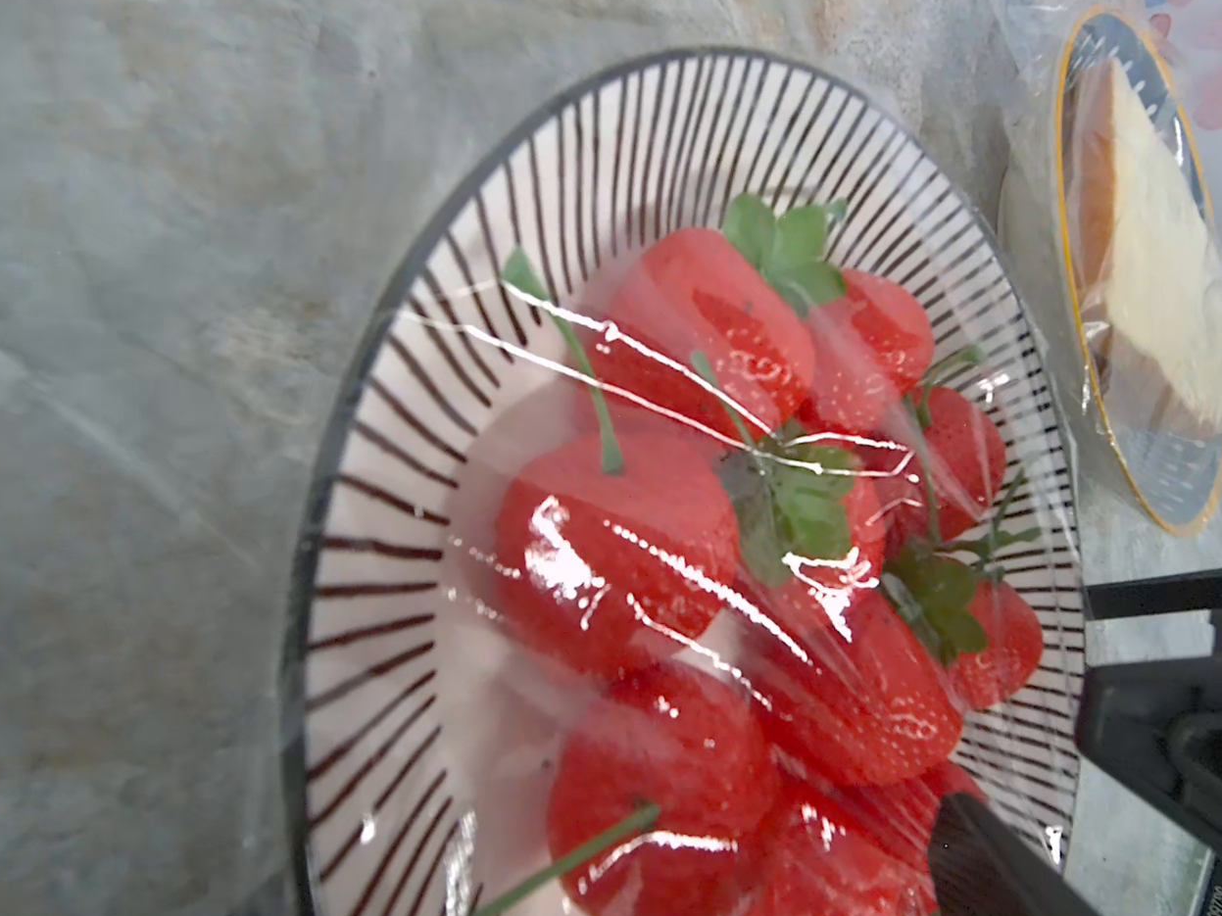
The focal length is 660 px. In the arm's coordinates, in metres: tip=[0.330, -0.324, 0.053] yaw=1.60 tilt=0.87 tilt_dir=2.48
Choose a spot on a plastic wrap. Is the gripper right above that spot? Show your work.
Plastic wrap: at (691, 563)
Where the gripper would land: (668, 817)
Error right in the image ≈ -0.001 m
Error up in the image ≈ 0.033 m
Image right, in the arm's axes = (cos(yaw), sin(yaw)) = (cos(1.60), sin(1.60)) = (-0.029, 1.000)
Image up, in the arm's axes = (-sin(yaw), cos(yaw)) = (-1.000, -0.029)
Move = error right × image right + error up × image up = -0.001 × (-0.029, 1.000) + 0.033 × (-1.000, -0.029) = (-0.033, -0.002) m
Goal = tip + move = (0.330, -0.324) + (-0.033, -0.002) = (0.297, -0.326) m
Length of the move = √((-0.033)² + (-0.002)²) = 0.033 m
Lined up (within 0.02 m)? 0.033 ≥ 0.02, so no
